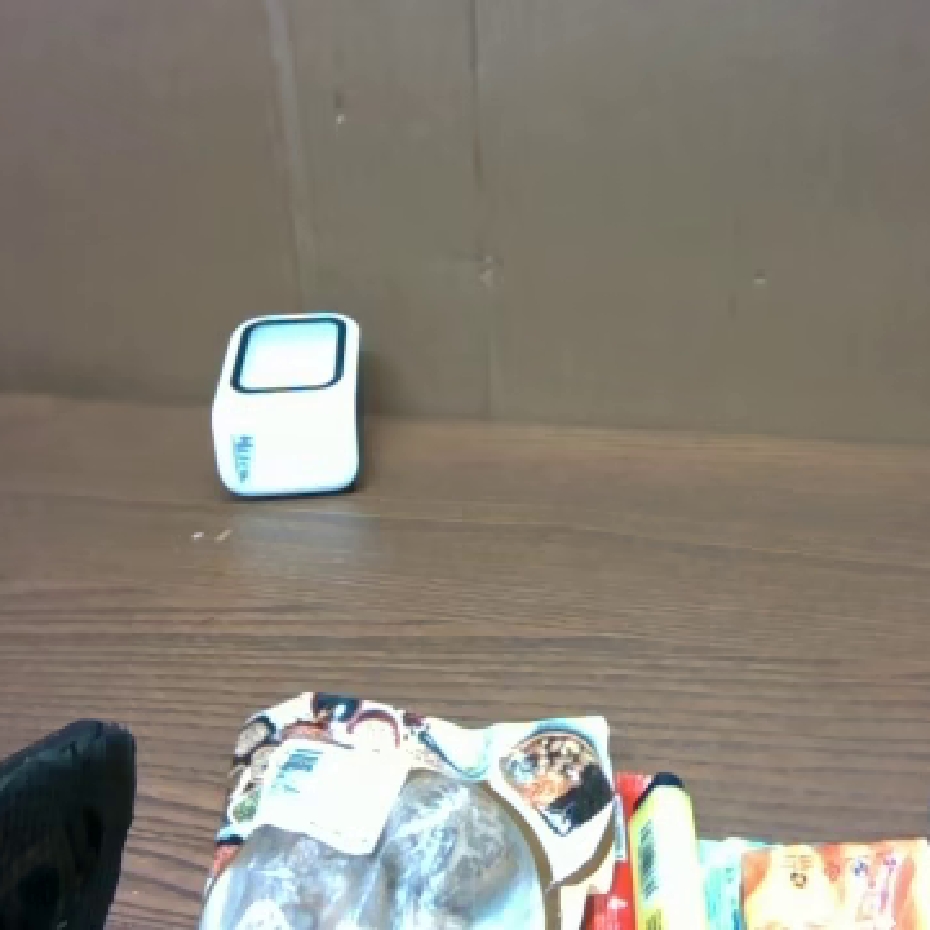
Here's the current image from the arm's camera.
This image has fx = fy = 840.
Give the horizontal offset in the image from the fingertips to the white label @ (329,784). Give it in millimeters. Close to 72mm to the left.
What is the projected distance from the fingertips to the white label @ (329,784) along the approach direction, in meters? Approximately 0.141m.
